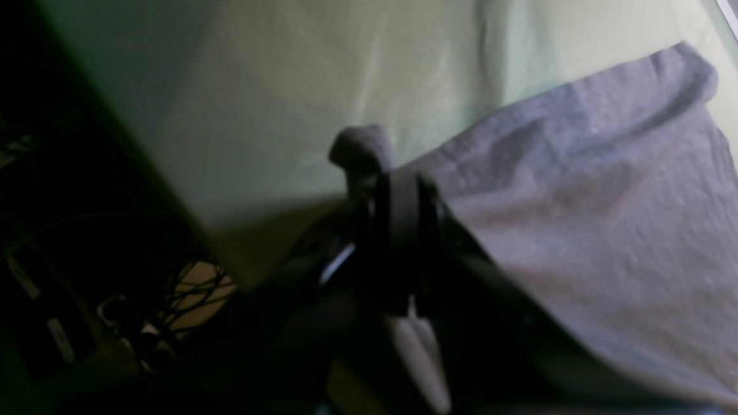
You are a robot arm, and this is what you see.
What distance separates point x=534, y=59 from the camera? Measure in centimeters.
26.7 centimeters
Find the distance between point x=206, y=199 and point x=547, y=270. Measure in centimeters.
19.2 centimeters
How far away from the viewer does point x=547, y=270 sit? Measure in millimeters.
206 millimeters
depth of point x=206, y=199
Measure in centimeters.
15.7 centimeters
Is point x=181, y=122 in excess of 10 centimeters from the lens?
yes
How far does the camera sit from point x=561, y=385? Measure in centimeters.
4.8 centimeters
